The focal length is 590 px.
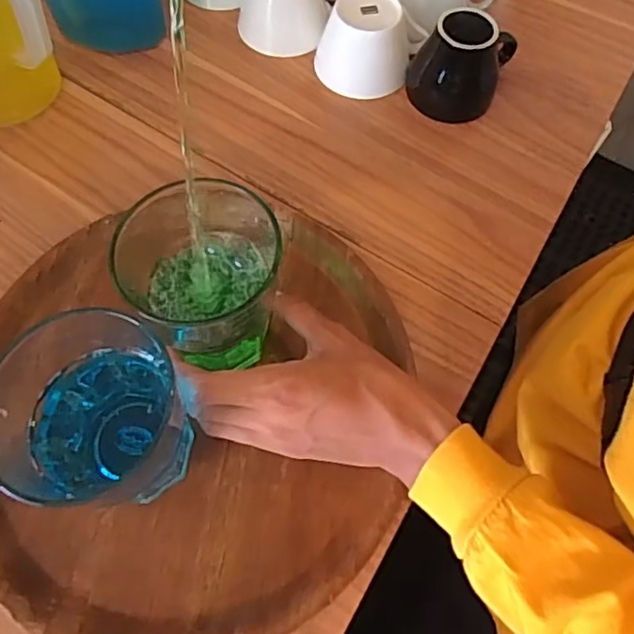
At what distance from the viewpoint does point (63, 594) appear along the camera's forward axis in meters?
0.365

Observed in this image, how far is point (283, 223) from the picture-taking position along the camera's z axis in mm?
451

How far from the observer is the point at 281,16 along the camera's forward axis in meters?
0.509

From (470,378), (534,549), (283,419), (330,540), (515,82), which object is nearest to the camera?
(534,549)

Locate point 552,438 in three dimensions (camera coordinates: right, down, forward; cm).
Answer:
(15.1, 7.4, 40.0)

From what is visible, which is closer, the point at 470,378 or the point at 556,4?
the point at 470,378

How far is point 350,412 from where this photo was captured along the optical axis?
1.119 ft

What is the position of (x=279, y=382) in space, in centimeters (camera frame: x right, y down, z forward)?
(-2.1, 3.3, 33.8)

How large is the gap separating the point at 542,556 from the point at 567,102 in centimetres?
40.1

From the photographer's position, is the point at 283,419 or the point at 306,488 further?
the point at 306,488

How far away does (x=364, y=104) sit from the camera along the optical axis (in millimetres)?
516

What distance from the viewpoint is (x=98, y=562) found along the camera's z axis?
375 mm

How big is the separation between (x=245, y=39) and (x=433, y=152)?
0.711 feet

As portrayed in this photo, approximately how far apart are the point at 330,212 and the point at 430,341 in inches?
5.08

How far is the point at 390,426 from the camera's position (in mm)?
344

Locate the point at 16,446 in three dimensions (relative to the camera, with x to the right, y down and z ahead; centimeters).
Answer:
(-18.4, 7.5, 37.7)

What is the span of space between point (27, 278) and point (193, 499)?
0.639 feet

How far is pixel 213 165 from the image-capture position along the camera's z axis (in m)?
0.488

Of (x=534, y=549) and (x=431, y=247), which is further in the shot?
(x=431, y=247)

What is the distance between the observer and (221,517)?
38.3 centimetres

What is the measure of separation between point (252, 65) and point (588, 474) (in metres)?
0.432

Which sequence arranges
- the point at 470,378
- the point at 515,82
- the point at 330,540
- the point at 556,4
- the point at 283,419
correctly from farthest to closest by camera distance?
the point at 556,4 > the point at 515,82 > the point at 470,378 > the point at 330,540 > the point at 283,419

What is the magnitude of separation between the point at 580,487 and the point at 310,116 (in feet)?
1.157
